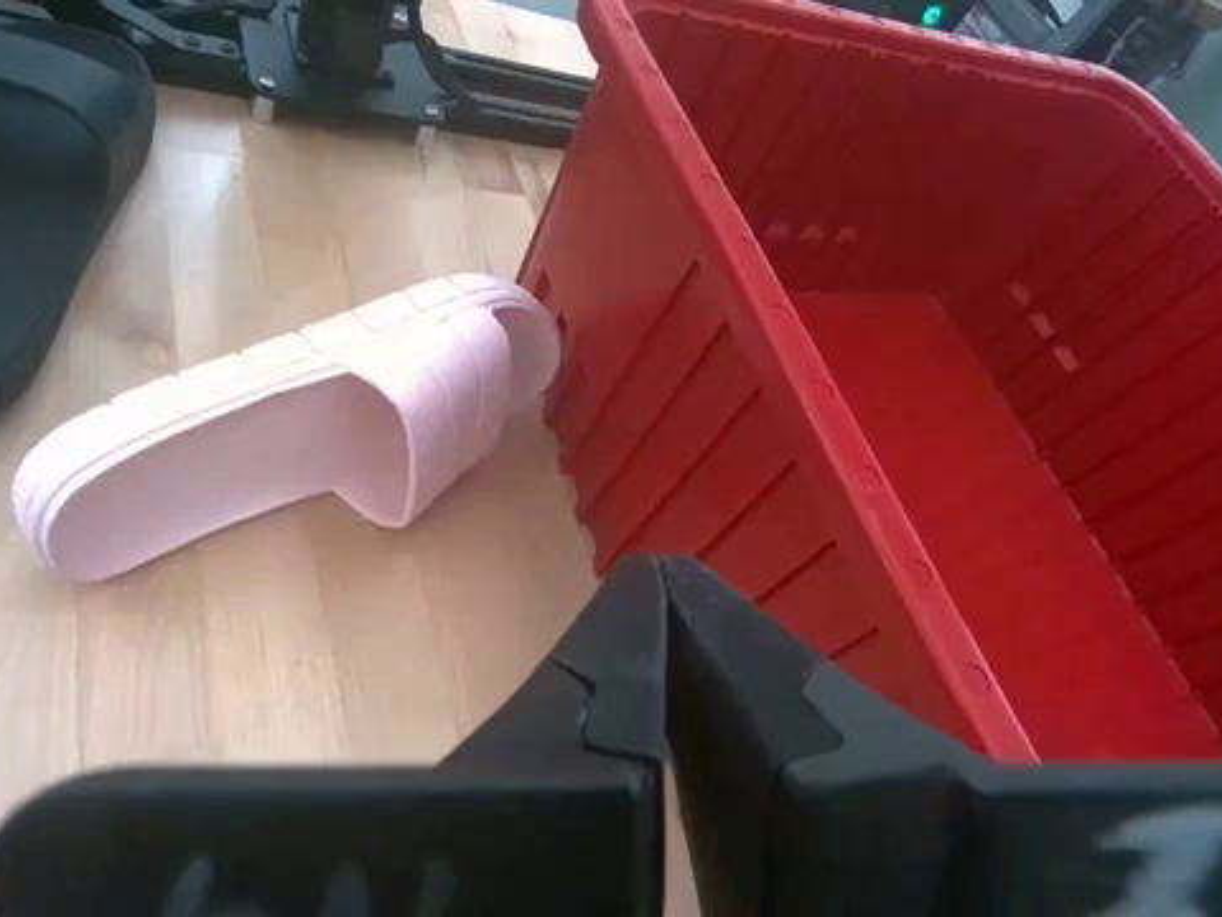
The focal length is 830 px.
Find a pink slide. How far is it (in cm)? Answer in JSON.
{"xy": [355, 408], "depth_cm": 35.2}
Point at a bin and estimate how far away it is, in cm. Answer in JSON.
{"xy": [971, 385], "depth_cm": 66.2}
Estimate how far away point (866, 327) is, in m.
0.65
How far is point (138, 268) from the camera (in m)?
0.43
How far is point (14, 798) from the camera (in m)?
0.29
